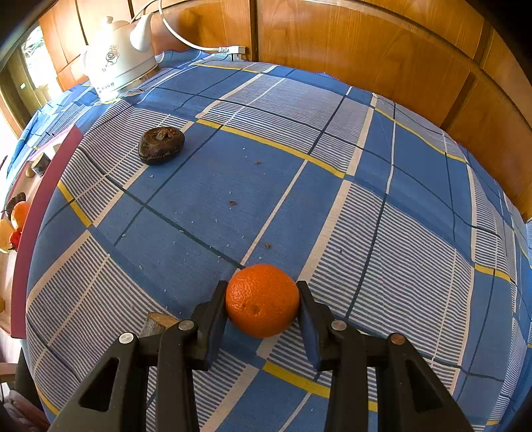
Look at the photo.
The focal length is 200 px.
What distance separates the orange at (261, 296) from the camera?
8.9 cm.
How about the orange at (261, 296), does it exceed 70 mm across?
No.
